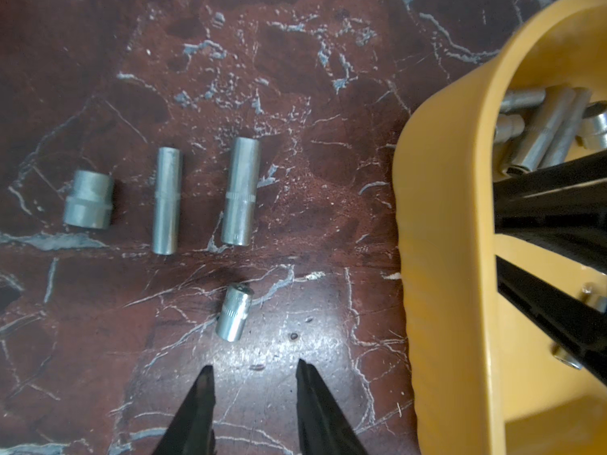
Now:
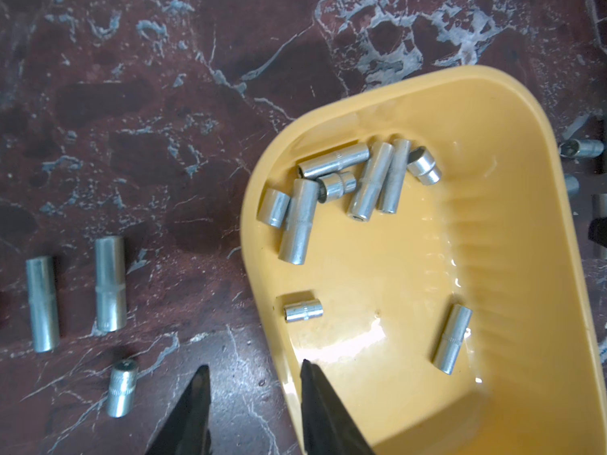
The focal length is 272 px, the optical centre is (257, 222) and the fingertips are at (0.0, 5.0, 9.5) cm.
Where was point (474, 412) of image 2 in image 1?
[581, 419]
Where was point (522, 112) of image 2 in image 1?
out of view
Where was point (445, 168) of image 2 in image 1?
out of view
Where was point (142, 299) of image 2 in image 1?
[264, 221]
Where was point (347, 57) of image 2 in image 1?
out of view
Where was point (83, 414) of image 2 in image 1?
[185, 333]
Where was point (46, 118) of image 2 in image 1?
out of view
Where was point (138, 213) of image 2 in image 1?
[275, 123]
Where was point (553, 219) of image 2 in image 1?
out of view
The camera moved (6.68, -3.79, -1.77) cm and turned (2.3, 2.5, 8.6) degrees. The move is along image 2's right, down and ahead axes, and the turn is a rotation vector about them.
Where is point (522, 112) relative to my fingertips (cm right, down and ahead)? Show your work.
Same point in image 1: out of view, so can't triangulate
Depth ≈ 13.6 cm
Right of the camera ≈ 13.3 cm
Down from the camera ≈ -5.2 cm
From the fingertips = (right, down, depth) - fingertips = (13.3, -5.2, 13.6) - (0.0, 5.0, 9.5) = (13.3, -10.2, 4.1) cm
Between the fingers? no
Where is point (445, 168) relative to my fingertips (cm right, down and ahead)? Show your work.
Same point in image 1: out of view, so can't triangulate
Depth ≈ 18.8 cm
Right of the camera ≈ 13.0 cm
Down from the camera ≈ -3.5 cm
From the fingertips = (right, down, depth) - fingertips = (13.0, -3.5, 18.8) - (0.0, 5.0, 9.5) = (13.0, -8.5, 9.3) cm
Between the fingers? no
